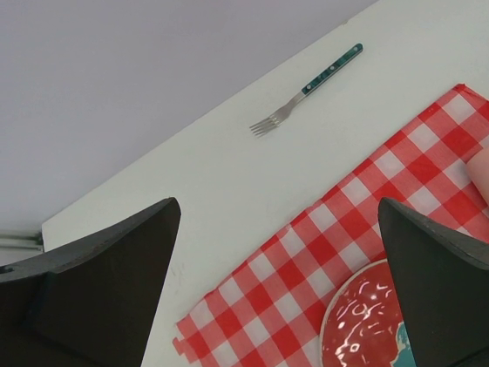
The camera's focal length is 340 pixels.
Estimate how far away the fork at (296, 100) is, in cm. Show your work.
Real span: about 21.4 cm
Opposite edges: (255, 133), (362, 49)
Span in the image = sqrt((362 - 255)^2 + (133 - 49)^2) = 136 px
Distance = focal length * real span / span in the image = 340 * 21.4 / 136 = 53.5 cm
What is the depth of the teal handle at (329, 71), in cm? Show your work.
Real span: about 11.6 cm
Opposite edges: (303, 93), (362, 45)
Span in the image = sqrt((362 - 303)^2 + (93 - 45)^2) = 76 px
Distance = focal length * real span / span in the image = 340 * 11.6 / 76 = 51.9 cm
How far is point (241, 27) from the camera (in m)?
0.480
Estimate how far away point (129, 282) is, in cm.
10.3
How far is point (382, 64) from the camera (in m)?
0.515
